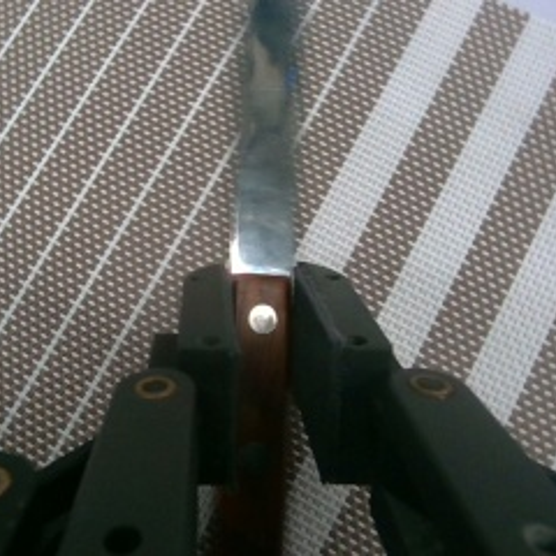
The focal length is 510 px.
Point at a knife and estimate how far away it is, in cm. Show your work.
Pixel: (260, 249)
Opposite edges: (233, 275), (291, 278)
Apparent size = sqrt((291 - 233)^2 + (278 - 275)^2) = 58 px
Actual size: about 1.0 cm
Distance from the camera = focal length * actual size / apparent size = 510 * 1.0 / 58 = 8.8 cm
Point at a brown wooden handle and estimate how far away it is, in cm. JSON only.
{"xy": [251, 503], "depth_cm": 8.3}
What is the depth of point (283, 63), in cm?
10.3
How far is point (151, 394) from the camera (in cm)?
6.7
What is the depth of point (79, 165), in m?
0.119
